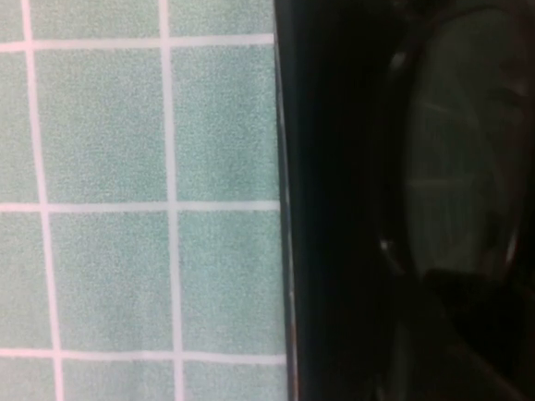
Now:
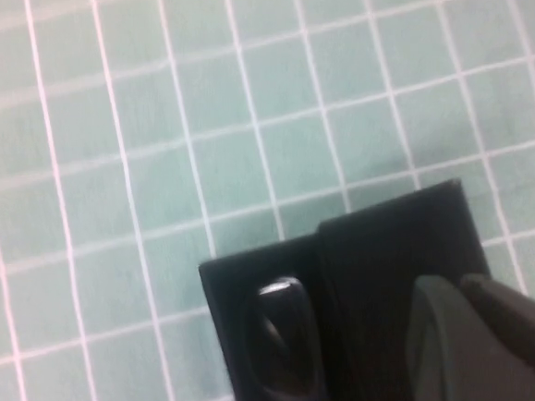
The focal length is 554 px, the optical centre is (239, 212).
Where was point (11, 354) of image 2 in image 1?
out of view
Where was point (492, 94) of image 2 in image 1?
out of view
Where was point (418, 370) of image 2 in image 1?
on the gripper
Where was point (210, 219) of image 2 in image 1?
out of view
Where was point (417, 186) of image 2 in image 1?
out of view
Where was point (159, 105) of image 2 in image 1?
out of view
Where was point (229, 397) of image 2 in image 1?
[274, 206]
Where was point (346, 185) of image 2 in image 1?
out of view
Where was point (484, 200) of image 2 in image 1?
out of view
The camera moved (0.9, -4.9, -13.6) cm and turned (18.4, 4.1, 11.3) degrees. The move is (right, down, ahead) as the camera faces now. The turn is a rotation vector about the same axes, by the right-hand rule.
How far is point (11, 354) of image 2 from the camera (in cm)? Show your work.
Same point in image 1: out of view, so can't triangulate
Depth ≈ 30.6 cm
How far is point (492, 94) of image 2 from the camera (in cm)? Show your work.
Same point in image 1: out of view, so can't triangulate
Depth ≈ 32.3 cm
